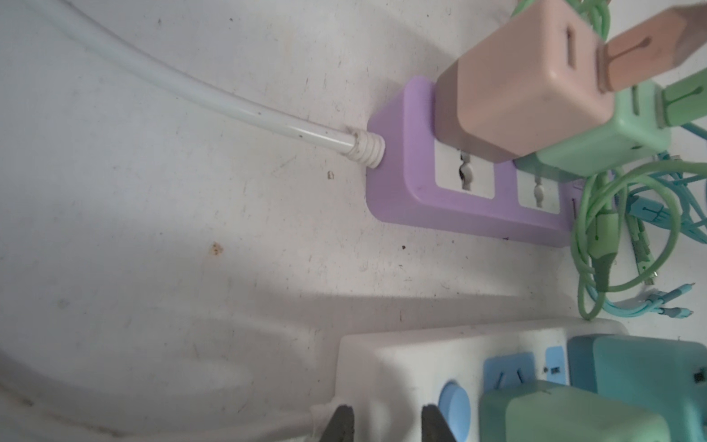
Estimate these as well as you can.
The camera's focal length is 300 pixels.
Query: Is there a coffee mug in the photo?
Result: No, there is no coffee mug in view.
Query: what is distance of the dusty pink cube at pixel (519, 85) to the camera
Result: 8.8 centimetres.
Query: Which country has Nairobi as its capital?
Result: Kenya
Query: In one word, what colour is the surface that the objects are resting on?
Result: White
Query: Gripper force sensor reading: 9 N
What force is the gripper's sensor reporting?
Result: 9 newtons
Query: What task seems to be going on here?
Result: Handling chargers and power strips
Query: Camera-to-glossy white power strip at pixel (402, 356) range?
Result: 9.6 centimetres.
